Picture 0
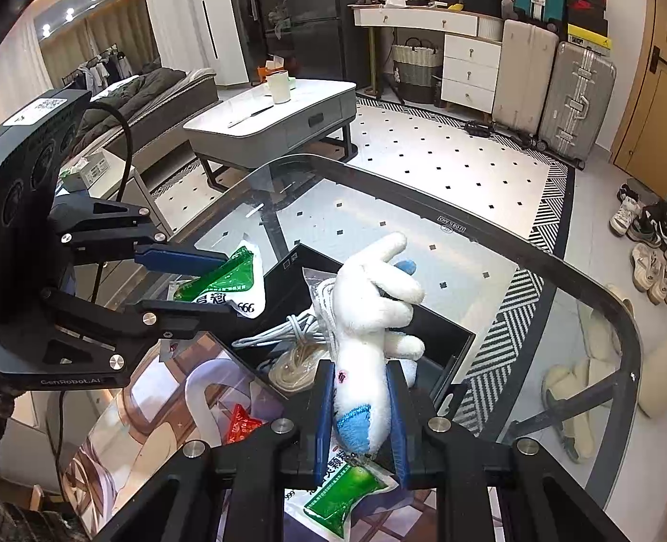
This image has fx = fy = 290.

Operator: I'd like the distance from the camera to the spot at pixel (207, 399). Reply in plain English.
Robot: The photo places the spot at pixel (207, 399) at a depth of 10.2 in.
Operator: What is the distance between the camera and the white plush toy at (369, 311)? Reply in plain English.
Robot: From the lens, the white plush toy at (369, 311) is about 4.4 in away.
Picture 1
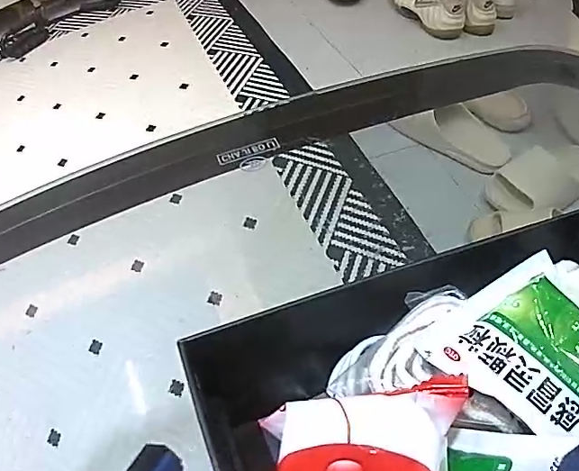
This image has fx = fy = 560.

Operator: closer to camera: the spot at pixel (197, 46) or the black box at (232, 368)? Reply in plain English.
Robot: Looking at the spot at pixel (197, 46) and the black box at (232, 368), the camera sits closer to the black box at (232, 368).
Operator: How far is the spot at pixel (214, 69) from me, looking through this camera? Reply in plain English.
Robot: The photo places the spot at pixel (214, 69) at a depth of 48.6 in.
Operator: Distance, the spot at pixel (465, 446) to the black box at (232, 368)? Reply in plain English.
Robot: A straight line from the spot at pixel (465, 446) to the black box at (232, 368) would be 3.2 in long.
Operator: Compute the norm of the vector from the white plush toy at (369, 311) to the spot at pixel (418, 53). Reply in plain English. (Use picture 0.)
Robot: Taking depth into account, the white plush toy at (369, 311) and the spot at pixel (418, 53) are 79.5 in apart.
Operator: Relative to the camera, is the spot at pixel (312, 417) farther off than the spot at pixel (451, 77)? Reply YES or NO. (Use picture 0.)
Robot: NO
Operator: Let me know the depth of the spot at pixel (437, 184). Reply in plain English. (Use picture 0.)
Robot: Measured from the camera, the spot at pixel (437, 184) is 44.3 in away.
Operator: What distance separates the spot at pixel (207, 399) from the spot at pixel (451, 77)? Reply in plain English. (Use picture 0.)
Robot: A string stretched from the spot at pixel (207, 399) to the spot at pixel (451, 77) would measure 77.0 in.
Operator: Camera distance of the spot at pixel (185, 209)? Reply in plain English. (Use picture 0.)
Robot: The distance between the camera and the spot at pixel (185, 209) comes out to 50.0 in.
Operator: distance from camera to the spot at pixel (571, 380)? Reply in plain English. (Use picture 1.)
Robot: Seen from the camera, the spot at pixel (571, 380) lies at a depth of 6.1 in.
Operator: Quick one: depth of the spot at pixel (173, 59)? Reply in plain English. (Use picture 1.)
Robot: The spot at pixel (173, 59) is at a depth of 50.5 in.
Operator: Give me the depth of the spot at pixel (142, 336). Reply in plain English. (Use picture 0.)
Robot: The range from the camera to the spot at pixel (142, 336) is 4.5 in.
